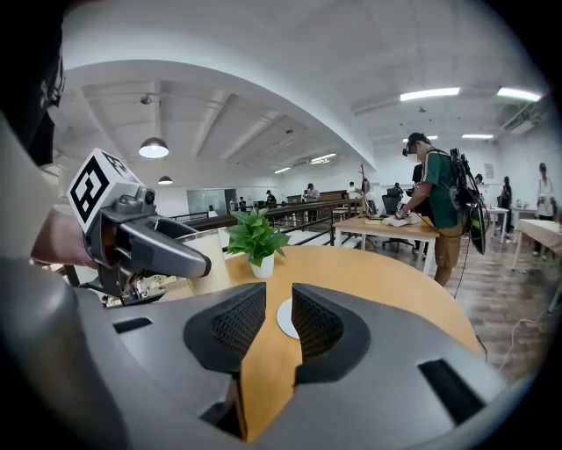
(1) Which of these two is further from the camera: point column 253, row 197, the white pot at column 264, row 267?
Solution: point column 253, row 197
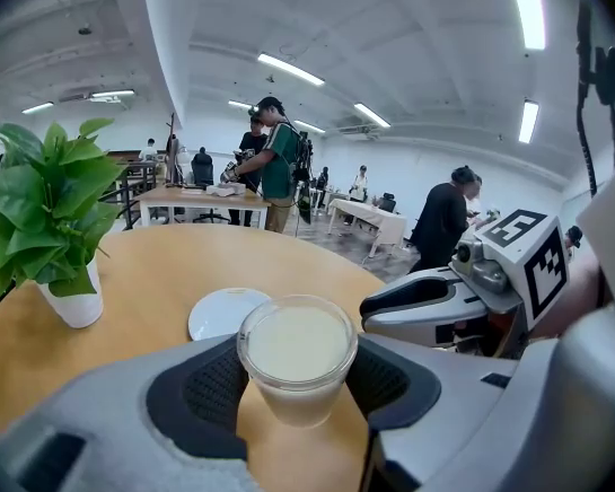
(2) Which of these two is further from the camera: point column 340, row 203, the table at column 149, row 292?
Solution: point column 340, row 203
